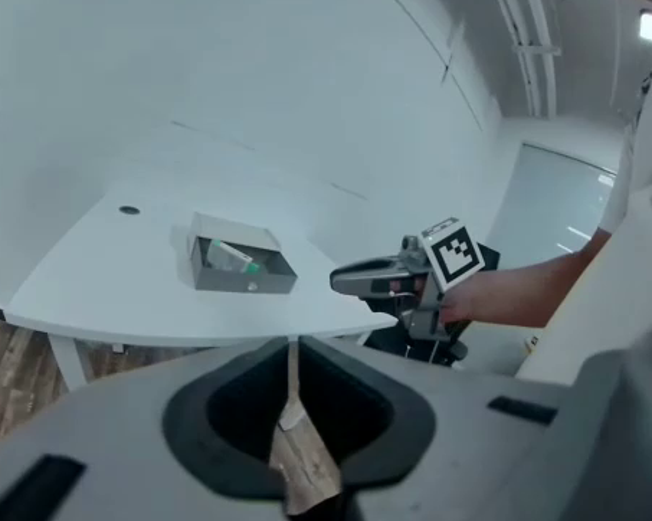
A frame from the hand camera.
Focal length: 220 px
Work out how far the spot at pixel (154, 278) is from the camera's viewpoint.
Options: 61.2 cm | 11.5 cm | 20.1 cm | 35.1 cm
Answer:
35.1 cm
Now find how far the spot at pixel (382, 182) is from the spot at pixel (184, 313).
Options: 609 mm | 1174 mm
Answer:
1174 mm
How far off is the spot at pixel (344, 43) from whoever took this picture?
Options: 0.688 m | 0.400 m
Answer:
0.688 m
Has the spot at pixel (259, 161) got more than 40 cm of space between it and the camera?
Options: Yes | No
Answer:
Yes
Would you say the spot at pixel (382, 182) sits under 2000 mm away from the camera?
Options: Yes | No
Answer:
Yes
